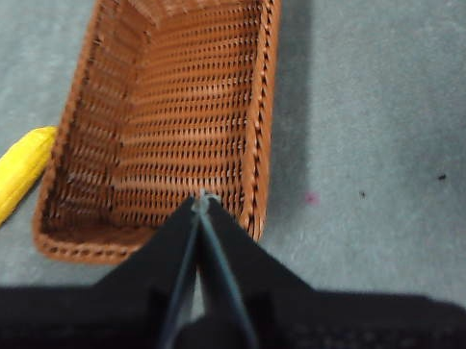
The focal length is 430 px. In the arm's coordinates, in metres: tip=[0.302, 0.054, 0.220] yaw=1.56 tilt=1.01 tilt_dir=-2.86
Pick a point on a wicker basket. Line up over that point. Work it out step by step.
Wicker basket: pixel (168, 112)
Where the gripper would land: (330, 313)
Error right in the picture ≈ -0.115 m
Error up in the picture ≈ 0.173 m
Picture right, in the arm's axes = (cos(yaw), sin(yaw)) = (cos(1.56), sin(1.56)) = (0.011, 1.000)
Picture up, in the arm's axes = (-sin(yaw), cos(yaw)) = (-1.000, 0.011)
Move = error right × picture right + error up × picture up = -0.115 × (0.011, 1.000) + 0.173 × (-1.000, 0.011) = (-0.174, -0.113) m
Goal = tip + move = (0.302, 0.054) + (-0.174, -0.113) = (0.128, -0.059) m
Distance to move = √((-0.174)² + (-0.113)²) = 0.207 m
Lined up to begin with (within 0.02 m)? 0.207 ≥ 0.02, so no
